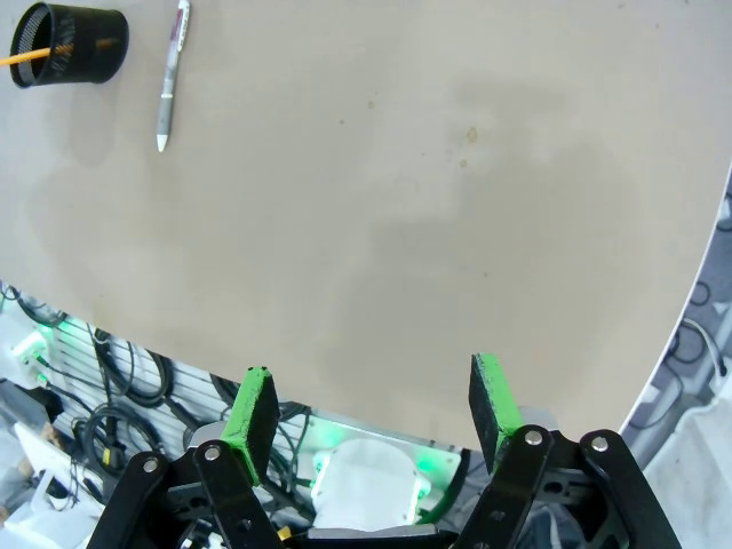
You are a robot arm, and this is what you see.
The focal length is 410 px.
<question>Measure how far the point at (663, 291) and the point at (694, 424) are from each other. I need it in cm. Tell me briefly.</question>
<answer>The straight-line distance between the point at (663, 291) and the point at (694, 424) is 132.7 centimeters.</answer>
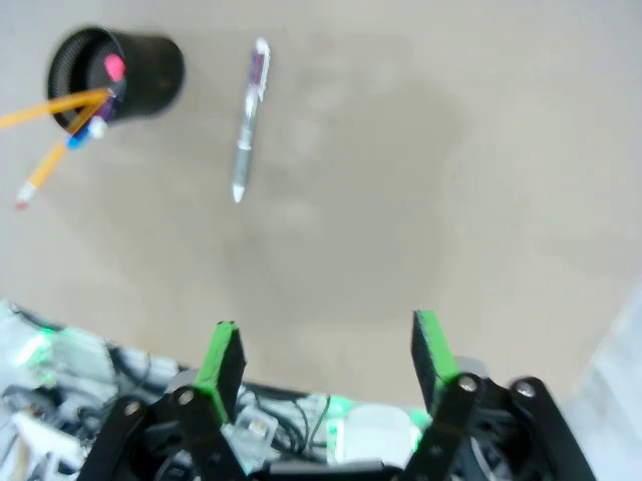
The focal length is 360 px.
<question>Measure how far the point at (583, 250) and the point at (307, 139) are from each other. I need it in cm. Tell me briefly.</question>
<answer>The straight-line distance between the point at (583, 250) and the point at (307, 139) is 31.5 centimeters.</answer>
